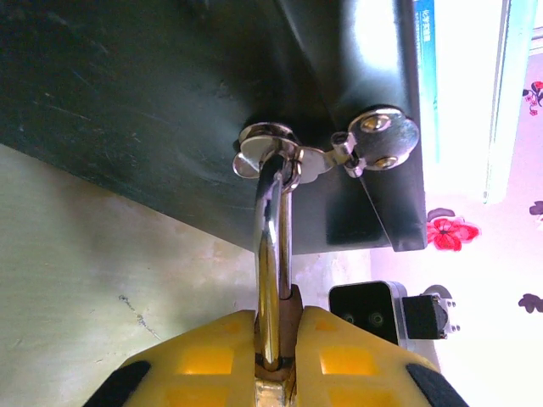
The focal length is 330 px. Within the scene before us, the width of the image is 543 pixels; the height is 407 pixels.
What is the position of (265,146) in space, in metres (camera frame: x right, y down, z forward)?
(-0.001, -0.012, 0.069)

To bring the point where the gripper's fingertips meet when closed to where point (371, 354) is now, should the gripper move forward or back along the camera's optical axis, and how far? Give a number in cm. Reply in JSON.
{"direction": "back", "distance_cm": 2.5}

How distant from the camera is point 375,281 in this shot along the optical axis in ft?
0.632

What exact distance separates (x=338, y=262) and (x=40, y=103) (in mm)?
362

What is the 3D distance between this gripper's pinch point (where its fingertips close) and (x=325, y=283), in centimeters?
25.2

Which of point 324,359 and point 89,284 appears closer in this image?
point 324,359

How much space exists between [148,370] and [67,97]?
5.4 cm

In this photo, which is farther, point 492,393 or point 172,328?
point 492,393

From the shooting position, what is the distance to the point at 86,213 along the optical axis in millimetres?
101

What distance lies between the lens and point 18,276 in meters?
0.083

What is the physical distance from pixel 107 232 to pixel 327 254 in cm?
26.9

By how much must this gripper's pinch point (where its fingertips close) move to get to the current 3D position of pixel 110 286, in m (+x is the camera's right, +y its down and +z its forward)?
(-0.053, -0.003, 0.012)

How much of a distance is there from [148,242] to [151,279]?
0.014 m

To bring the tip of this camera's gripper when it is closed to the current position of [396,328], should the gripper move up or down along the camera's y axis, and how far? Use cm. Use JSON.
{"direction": "down", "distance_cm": 3.8}

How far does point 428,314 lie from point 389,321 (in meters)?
0.021

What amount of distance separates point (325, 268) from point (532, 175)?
521 mm

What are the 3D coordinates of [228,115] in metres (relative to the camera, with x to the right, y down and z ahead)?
(-0.009, -0.017, 0.066)

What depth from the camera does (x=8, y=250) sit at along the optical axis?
0.266 feet

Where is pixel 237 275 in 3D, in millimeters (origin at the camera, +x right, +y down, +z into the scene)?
(-19, 39, 180)

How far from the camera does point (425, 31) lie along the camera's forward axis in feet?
0.926

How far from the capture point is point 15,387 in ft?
0.264

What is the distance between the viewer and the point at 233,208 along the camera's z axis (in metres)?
0.119

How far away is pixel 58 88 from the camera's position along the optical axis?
0.062m

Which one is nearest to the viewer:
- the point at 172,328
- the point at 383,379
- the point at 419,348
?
the point at 383,379

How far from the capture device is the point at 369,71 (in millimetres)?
54

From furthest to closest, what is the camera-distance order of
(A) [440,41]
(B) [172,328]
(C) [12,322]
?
(A) [440,41], (B) [172,328], (C) [12,322]

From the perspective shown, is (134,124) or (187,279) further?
(187,279)
